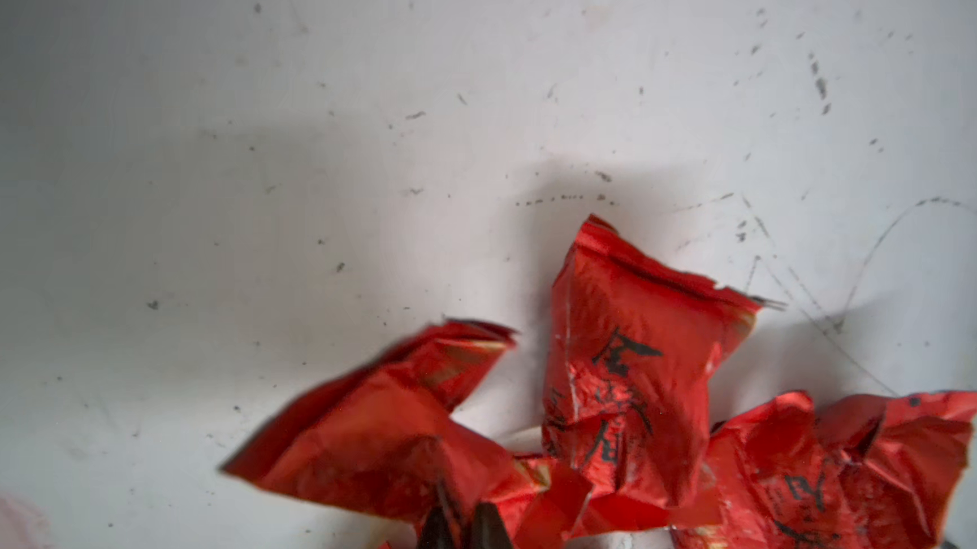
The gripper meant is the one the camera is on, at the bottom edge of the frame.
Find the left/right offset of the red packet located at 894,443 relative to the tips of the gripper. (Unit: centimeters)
14.8 cm right, approximately.
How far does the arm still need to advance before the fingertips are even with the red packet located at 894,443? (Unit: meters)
0.035 m ahead.
